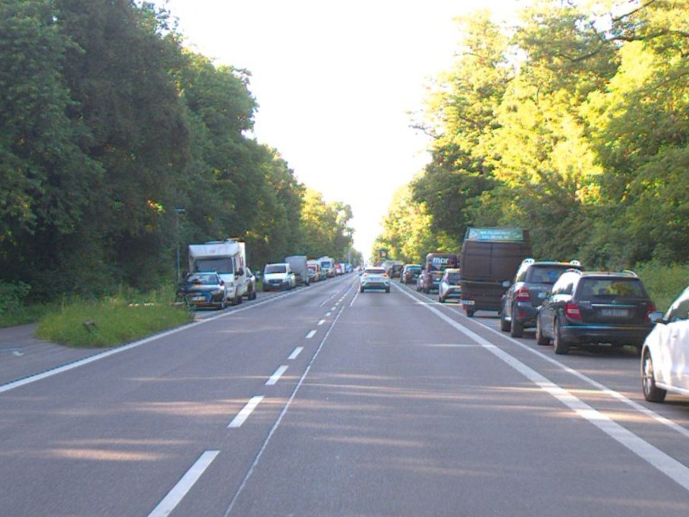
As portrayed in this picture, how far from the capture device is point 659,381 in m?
14.8

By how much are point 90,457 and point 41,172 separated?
34.0 metres

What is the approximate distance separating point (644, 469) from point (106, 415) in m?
6.17

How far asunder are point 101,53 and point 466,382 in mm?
35209

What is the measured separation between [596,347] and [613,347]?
34 cm

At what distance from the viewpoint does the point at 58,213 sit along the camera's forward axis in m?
45.0

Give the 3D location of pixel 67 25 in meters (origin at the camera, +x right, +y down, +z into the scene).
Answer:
(-10.08, -8.09, 46.98)

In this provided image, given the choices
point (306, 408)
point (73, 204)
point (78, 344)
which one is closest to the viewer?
point (306, 408)

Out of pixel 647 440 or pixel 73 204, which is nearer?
pixel 647 440

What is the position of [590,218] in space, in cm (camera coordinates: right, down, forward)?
(1225, -191, 6314)

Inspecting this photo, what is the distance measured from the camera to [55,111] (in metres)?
43.3

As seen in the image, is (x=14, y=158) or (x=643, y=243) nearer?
(x=14, y=158)

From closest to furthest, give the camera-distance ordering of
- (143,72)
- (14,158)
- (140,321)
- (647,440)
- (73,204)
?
(647,440)
(140,321)
(14,158)
(73,204)
(143,72)

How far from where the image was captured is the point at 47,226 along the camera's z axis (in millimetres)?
50844

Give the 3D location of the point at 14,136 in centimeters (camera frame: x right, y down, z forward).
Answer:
(-1072, -378, 4194)

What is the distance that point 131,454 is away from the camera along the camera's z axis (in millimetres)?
10601

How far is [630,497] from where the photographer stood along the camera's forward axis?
8560 millimetres

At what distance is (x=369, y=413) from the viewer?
13.3 metres

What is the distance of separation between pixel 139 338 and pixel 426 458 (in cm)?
1922

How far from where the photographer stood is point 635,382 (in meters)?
17.4

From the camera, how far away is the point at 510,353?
73.7ft

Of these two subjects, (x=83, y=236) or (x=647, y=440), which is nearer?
(x=647, y=440)

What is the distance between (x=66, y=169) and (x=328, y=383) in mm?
30418
